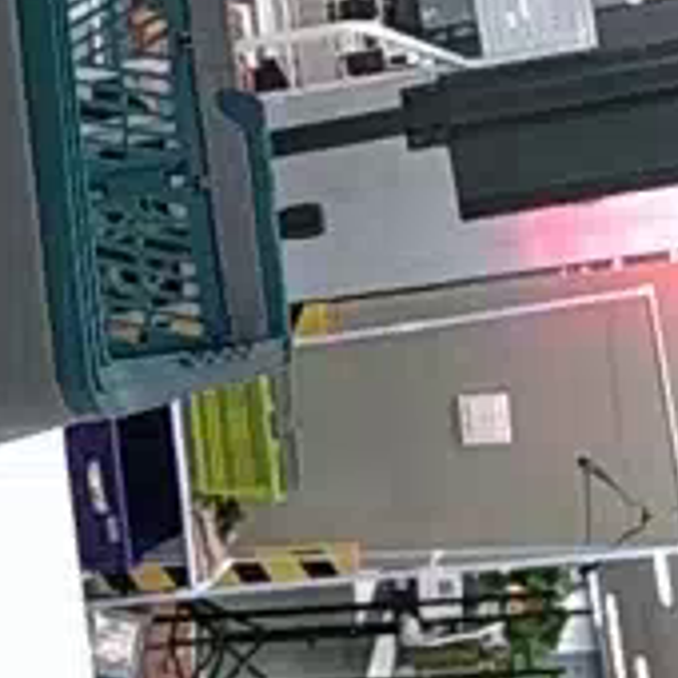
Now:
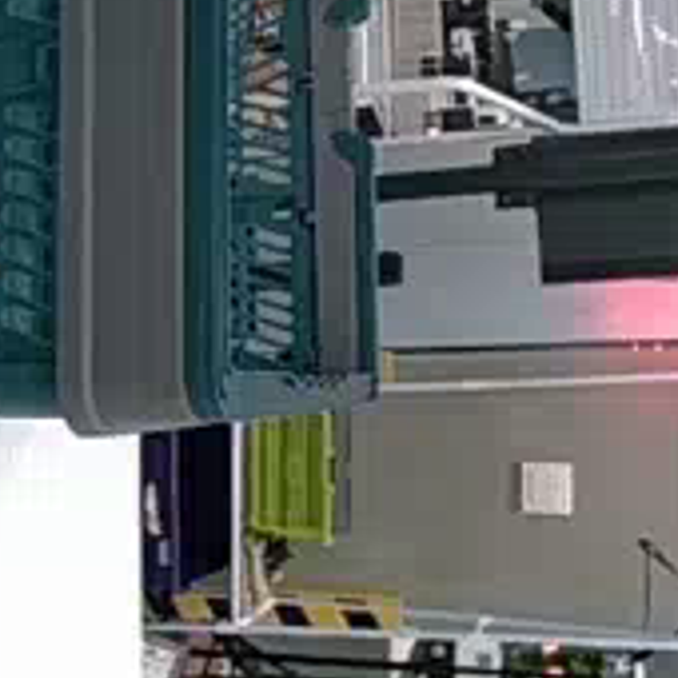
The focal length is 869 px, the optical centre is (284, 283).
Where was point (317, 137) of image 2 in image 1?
[203, 98]
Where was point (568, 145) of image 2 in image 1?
[472, 80]
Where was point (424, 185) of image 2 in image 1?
[336, 133]
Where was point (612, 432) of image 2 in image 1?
[543, 358]
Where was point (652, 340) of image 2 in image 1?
[578, 263]
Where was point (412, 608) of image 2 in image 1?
[368, 550]
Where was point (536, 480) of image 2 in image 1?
[474, 413]
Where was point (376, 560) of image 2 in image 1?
[329, 508]
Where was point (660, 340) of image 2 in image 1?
[585, 263]
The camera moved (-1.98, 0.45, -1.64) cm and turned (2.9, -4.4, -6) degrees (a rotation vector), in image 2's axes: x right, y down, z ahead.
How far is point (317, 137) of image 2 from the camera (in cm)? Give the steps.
Match in image 1: (203, 98)
Lens distortion: small
With the camera's turn undone = (203, 98) rotated by (-2.9, 4.4, 6) degrees = (288, 140)
Shift in x = 288 - 317 = -29 px
Pixels from centre = 288 - 284 = 4 px
Depth = (focal length * move right - pixels from centre * move ahead) / shift = (869 * (-1.98) - 4 * (-1.64)) / (-29) = (-1720.62 - (-6.56)) / (-29) = -1714.06 / (-29) = 59.1 cm
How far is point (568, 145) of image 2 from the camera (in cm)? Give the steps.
Match in image 1: (472, 80)
Lens distortion: small
With the camera's turn undone = (472, 80) rotated by (-2.9, 4.4, 6) degrees = (559, 147)
Shift in x = 559 - 568 = -9 px, too small to triangulate
Depth by eye ~ 150.1 cm
